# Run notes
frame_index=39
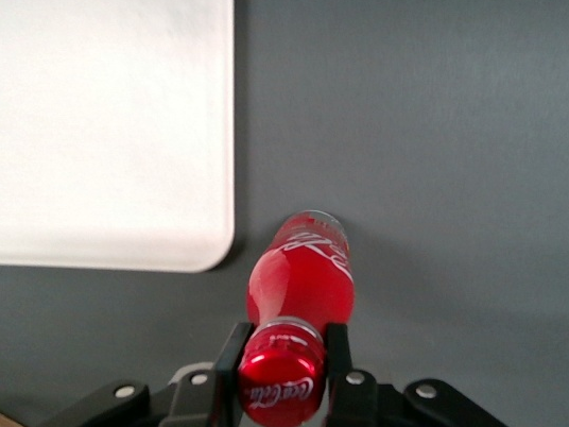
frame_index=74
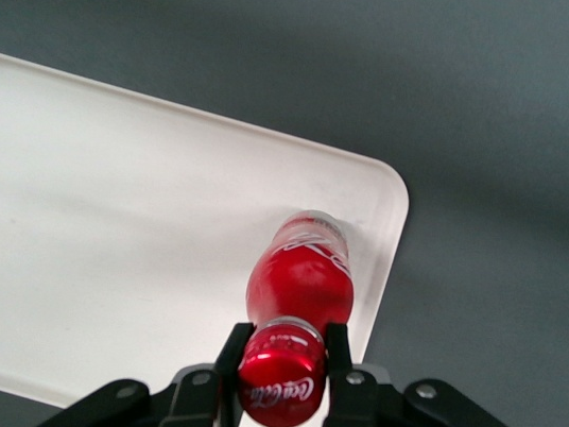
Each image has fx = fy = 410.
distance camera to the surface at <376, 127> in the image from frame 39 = 11.8 inches
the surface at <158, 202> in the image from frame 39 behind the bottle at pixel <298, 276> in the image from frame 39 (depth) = 6.0 inches
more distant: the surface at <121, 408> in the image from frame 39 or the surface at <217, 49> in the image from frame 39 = the surface at <217, 49> in the image from frame 39
